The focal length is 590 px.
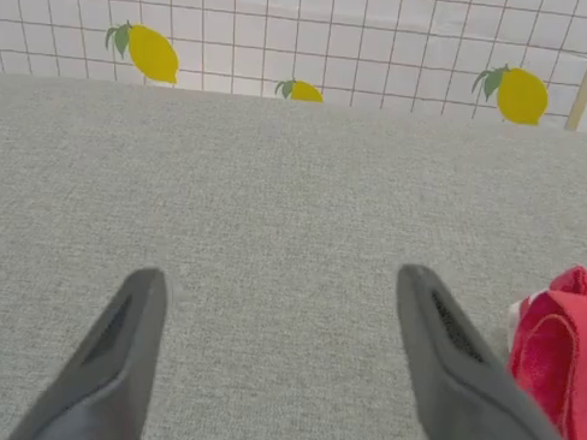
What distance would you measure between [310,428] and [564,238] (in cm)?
17.8

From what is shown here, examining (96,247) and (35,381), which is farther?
(96,247)

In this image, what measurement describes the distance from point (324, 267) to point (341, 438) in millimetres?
87

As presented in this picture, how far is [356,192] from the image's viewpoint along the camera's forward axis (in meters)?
0.322

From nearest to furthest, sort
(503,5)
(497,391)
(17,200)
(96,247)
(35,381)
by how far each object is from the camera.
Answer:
1. (497,391)
2. (35,381)
3. (96,247)
4. (17,200)
5. (503,5)

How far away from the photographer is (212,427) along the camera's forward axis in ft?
0.646

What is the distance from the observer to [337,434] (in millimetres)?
198

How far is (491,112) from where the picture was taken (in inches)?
37.96

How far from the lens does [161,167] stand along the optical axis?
1.088ft

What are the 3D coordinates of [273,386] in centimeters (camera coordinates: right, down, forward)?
(-0.7, 6.1, 21.2)

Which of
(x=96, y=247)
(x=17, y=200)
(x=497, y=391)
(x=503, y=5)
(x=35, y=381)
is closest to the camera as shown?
(x=497, y=391)

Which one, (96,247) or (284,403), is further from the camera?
(96,247)

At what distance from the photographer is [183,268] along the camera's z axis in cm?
25.9

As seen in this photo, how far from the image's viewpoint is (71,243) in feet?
0.881

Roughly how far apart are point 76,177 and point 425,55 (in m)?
0.721

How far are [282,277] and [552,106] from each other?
830 millimetres

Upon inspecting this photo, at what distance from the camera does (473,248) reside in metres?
0.288

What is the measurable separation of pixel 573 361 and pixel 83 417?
0.154 meters

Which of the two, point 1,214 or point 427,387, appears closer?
point 427,387

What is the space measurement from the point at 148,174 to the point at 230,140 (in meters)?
0.067

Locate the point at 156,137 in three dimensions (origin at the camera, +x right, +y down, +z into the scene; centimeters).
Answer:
(-8.6, -5.2, 36.5)

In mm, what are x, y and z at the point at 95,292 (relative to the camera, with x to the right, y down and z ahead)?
(-84, 31, 243)

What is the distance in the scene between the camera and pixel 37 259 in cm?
25.9
